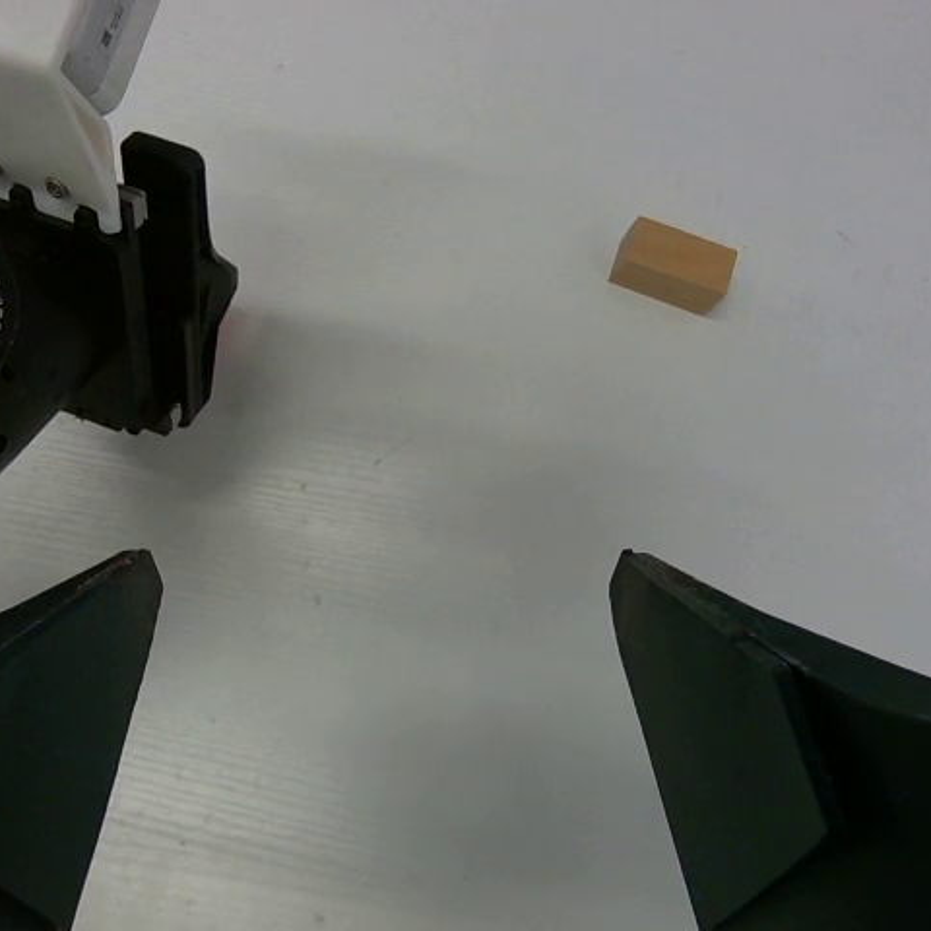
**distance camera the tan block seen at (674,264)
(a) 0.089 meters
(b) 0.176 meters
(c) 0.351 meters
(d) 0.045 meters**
c

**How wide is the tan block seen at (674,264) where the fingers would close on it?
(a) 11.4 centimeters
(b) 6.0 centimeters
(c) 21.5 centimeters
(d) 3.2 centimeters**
d

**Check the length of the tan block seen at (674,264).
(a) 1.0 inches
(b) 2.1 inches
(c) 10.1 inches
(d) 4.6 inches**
b

